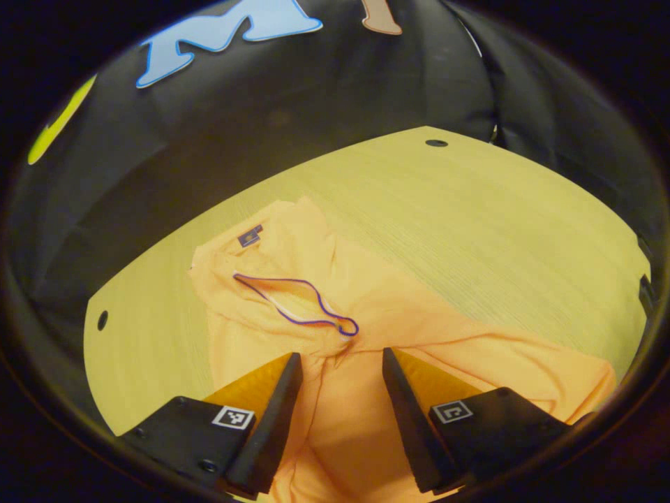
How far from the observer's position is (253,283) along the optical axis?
224 mm

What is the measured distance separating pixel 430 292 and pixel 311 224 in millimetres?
171

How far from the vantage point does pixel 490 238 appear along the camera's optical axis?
20.8 centimetres

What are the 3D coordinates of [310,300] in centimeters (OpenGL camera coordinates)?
(-2.2, -5.1, -20.0)

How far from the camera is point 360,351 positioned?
0.16 meters

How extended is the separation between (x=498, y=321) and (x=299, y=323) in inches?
6.87

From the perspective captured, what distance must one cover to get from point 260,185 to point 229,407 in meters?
0.49

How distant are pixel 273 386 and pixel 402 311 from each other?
0.12 m

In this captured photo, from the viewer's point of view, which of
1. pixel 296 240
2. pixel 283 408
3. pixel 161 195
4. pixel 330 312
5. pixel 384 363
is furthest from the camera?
pixel 161 195

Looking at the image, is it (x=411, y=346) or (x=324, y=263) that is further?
(x=324, y=263)

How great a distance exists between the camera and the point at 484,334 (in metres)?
0.13

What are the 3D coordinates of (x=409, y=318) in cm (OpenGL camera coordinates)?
(6.0, -6.1, -16.6)

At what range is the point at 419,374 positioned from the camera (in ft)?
0.32

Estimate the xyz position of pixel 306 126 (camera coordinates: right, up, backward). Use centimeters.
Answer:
(-6.6, 32.1, -43.1)

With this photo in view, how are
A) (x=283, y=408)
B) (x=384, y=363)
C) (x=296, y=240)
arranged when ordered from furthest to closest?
(x=296, y=240) → (x=384, y=363) → (x=283, y=408)

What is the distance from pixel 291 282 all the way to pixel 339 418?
0.15 metres

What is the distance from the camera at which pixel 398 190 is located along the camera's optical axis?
12.19 inches

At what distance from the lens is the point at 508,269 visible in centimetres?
17.6

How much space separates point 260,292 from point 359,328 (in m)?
0.11

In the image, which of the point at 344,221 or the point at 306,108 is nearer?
the point at 344,221

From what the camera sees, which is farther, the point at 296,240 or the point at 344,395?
the point at 296,240

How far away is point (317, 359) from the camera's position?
0.511 ft

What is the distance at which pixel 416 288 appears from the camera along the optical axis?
185mm
